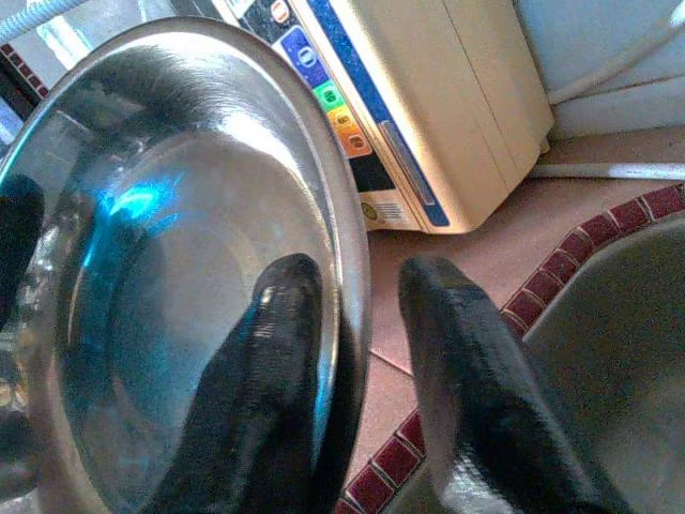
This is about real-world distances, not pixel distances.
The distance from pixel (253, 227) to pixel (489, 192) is 217mm.
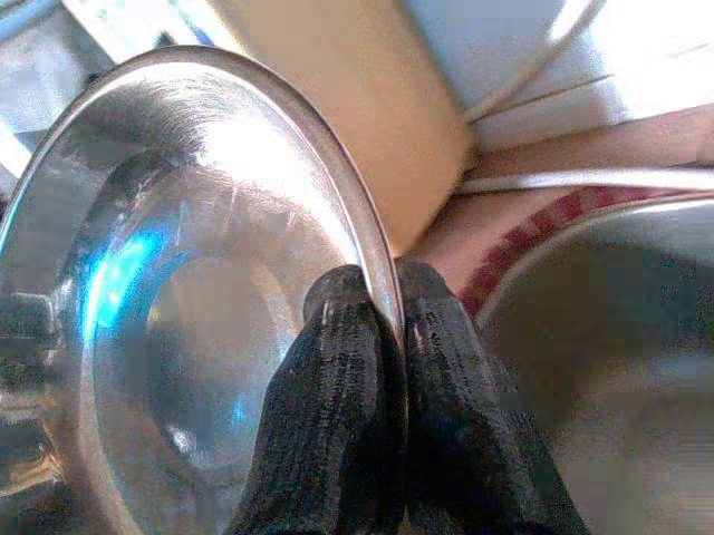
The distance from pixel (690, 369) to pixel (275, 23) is 351mm.
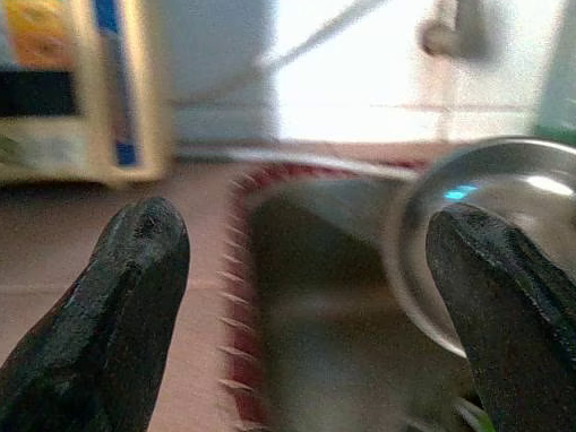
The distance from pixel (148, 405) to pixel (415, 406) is 346mm.
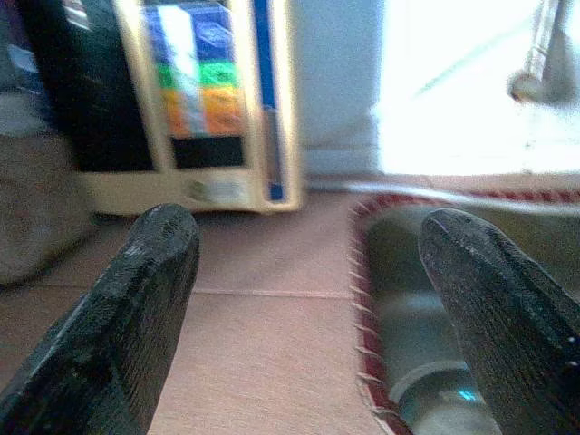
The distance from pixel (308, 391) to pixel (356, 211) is 236mm.
